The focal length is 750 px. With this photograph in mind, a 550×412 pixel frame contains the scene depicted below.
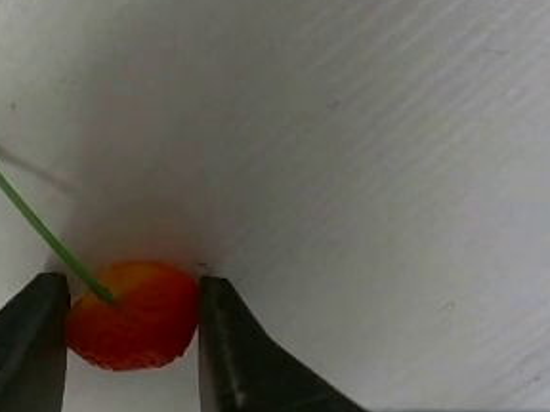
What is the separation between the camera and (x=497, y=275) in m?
0.157

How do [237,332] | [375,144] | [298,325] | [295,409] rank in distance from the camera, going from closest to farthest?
1. [295,409]
2. [237,332]
3. [375,144]
4. [298,325]

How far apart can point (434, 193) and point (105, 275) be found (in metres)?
0.063

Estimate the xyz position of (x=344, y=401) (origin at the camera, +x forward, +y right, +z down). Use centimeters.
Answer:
(8.6, 0.8, 2.2)

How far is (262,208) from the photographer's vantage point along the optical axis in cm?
14.0

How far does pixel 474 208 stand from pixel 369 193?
2.1 cm

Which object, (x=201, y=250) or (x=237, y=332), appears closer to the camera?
(x=237, y=332)

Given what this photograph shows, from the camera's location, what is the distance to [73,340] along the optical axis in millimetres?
138

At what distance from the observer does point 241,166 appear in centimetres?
13.4

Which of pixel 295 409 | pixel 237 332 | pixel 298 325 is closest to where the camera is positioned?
pixel 295 409

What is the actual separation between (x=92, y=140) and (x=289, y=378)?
56 mm

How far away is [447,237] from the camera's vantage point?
150mm

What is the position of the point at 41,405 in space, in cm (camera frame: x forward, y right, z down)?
(12.2, -3.9, 3.4)

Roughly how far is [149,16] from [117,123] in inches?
0.77

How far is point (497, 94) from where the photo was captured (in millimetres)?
134

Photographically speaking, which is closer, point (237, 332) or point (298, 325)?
point (237, 332)

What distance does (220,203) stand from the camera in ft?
0.453

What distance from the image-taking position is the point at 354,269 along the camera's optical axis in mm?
151

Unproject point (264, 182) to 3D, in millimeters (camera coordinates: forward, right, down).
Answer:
(137, -2, -4)

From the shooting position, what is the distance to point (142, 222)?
138 millimetres

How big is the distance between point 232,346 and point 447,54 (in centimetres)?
6.0

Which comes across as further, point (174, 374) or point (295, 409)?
point (174, 374)
